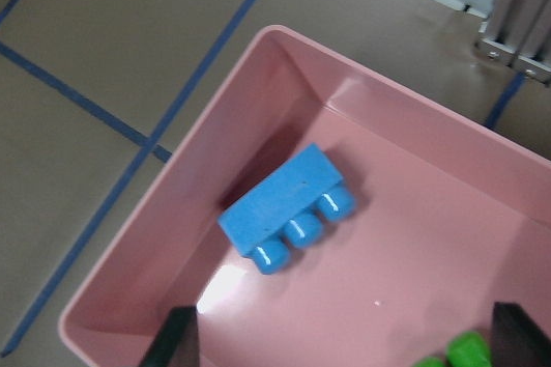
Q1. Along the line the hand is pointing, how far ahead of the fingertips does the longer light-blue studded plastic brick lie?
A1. 20 cm.

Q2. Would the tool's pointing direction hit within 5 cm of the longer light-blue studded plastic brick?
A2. Yes.

